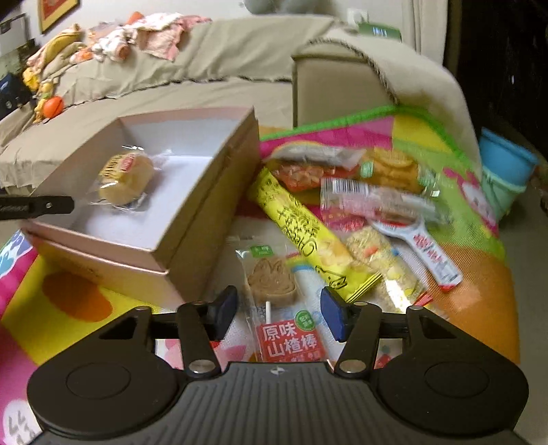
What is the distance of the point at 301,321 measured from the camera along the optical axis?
0.146 metres

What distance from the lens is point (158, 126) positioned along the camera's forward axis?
264 mm

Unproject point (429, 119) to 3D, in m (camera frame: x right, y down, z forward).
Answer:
(0.213, -0.157, 0.288)

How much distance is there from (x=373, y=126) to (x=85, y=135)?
855 mm

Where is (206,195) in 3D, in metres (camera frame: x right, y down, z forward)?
(-0.048, -0.024, 0.165)

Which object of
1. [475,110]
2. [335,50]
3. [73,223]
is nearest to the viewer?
[73,223]

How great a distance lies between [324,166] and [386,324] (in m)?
0.176

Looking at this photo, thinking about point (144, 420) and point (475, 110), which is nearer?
point (144, 420)

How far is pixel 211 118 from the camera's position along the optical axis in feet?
0.816

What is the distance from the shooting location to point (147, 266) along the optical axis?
0.121 meters

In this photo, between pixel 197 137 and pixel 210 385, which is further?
pixel 197 137

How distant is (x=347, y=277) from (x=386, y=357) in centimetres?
5.8

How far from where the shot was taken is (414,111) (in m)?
0.287

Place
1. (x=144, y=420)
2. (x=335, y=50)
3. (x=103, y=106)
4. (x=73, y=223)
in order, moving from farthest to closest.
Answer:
(x=103, y=106), (x=335, y=50), (x=73, y=223), (x=144, y=420)

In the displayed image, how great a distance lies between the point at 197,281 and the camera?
0.162m

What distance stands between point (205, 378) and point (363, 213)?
0.173 meters

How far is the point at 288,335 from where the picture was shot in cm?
13.9

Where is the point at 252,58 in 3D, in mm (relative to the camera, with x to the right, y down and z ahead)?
(-94, -648, 791)

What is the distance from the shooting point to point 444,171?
273 millimetres

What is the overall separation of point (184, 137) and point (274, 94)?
1.677 feet

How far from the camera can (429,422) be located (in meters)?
0.032

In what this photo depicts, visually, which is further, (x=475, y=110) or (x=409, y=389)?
(x=475, y=110)

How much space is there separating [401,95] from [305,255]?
26.0 centimetres
